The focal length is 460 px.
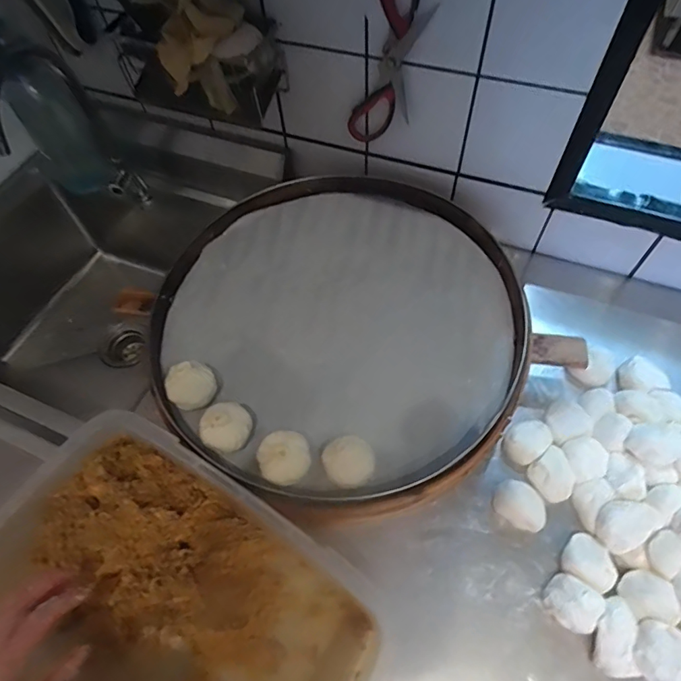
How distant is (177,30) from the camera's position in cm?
57.6

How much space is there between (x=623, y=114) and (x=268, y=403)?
93.08 inches

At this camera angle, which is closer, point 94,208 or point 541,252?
point 541,252

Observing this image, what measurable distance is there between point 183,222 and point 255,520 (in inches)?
30.26

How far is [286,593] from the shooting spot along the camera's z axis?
52.1 cm

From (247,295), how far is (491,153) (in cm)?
41.2

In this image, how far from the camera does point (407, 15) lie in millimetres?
535

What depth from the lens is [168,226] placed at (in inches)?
41.67

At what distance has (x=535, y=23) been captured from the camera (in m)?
0.53

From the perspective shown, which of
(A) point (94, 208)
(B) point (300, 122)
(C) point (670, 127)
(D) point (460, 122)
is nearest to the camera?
(D) point (460, 122)

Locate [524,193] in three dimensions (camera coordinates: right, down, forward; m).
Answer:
(0.282, -0.225, 0.700)

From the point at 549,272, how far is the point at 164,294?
0.62 m

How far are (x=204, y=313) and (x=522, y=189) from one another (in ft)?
1.69

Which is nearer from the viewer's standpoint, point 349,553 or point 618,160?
point 349,553

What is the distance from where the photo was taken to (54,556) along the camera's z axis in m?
0.49

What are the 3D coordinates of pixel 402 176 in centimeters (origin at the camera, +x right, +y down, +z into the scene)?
(10.3, -27.0, 75.3)

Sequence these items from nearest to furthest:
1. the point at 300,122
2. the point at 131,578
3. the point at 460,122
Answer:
the point at 131,578, the point at 460,122, the point at 300,122

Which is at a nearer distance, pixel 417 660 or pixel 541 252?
pixel 417 660

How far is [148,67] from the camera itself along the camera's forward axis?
2.295 ft

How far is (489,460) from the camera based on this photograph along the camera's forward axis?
606mm

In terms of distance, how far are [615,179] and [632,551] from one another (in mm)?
496

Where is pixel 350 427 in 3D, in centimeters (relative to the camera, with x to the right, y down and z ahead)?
(1.2, 10.9, 57.4)

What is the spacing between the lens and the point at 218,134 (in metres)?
0.85
